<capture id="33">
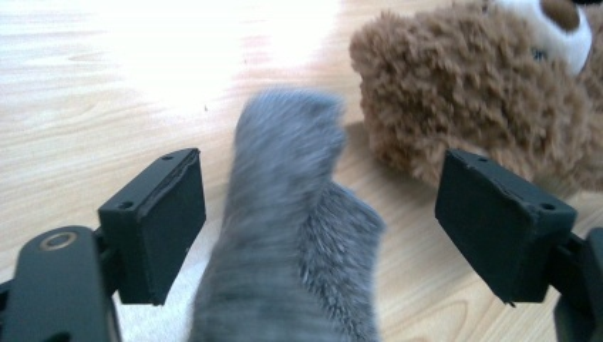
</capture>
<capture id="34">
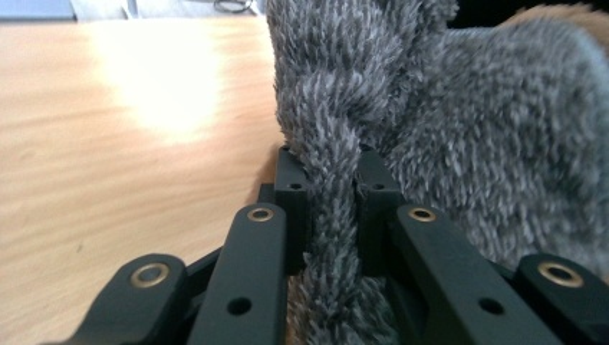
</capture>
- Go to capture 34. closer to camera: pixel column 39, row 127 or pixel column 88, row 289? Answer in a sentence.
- The nearer one is pixel column 88, row 289.
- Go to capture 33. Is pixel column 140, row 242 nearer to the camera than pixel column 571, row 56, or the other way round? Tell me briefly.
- Pixel column 140, row 242, it seems.
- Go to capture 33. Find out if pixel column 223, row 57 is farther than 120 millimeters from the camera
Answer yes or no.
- Yes
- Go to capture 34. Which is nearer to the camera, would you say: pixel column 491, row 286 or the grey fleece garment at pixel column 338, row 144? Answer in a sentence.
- It looks like pixel column 491, row 286 is nearer.
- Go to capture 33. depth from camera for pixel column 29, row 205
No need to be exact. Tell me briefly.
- 161 millimeters, roughly.
